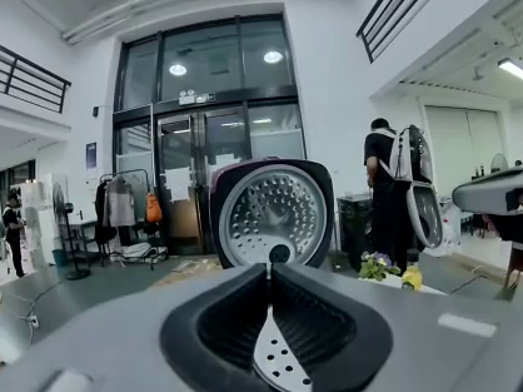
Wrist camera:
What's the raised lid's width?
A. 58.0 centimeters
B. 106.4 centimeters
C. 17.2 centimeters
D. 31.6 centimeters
C. 17.2 centimeters
